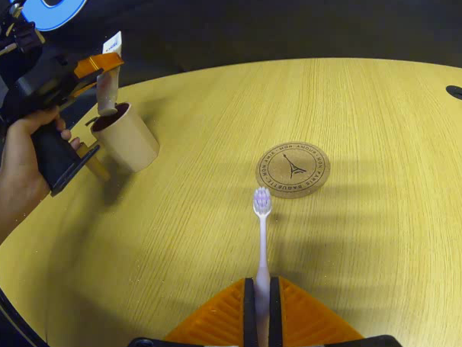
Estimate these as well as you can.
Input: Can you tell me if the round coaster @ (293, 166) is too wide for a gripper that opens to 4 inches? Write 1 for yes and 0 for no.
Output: 0
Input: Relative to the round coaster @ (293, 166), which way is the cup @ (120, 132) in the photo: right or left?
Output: left
